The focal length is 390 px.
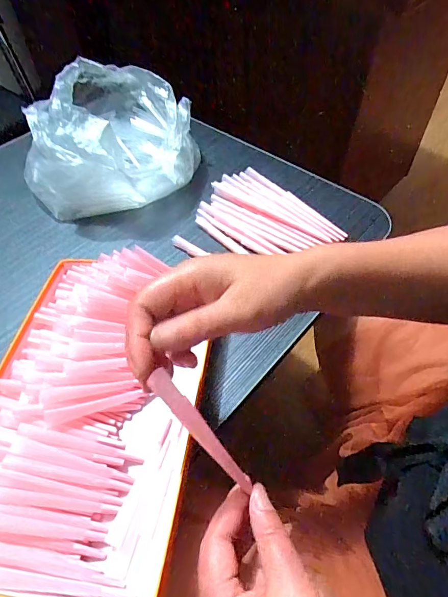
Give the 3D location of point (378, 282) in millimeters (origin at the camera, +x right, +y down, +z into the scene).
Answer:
(117, -12, 295)

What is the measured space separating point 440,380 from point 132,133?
0.54m

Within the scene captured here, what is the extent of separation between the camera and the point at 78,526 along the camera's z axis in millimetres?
307

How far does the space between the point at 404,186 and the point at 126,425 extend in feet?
4.82

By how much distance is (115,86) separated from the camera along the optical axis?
0.62 m

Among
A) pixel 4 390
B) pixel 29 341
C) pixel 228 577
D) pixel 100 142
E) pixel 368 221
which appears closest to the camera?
pixel 228 577

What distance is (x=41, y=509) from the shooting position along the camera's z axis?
0.998 ft

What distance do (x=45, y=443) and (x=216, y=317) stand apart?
198 mm

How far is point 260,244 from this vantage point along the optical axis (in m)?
0.50

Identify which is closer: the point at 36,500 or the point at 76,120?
the point at 36,500

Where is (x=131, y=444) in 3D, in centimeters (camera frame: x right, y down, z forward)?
(-8.5, 13.4, 35.7)

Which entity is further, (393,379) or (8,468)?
(393,379)

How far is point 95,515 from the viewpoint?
0.32 m

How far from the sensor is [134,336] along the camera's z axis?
0.816 feet

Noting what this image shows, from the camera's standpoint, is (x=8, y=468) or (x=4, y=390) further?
(x=4, y=390)

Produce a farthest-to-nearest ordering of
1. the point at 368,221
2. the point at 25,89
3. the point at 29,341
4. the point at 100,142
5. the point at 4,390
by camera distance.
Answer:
the point at 25,89
the point at 368,221
the point at 100,142
the point at 29,341
the point at 4,390

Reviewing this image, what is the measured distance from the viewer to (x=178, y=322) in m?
0.24

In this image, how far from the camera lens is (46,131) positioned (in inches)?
18.41

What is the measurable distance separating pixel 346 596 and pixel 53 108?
0.61m

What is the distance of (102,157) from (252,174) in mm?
224

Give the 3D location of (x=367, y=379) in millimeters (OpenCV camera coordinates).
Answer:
(182, 103, 493)

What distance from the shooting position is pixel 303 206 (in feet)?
1.80

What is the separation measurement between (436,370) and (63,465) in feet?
1.34
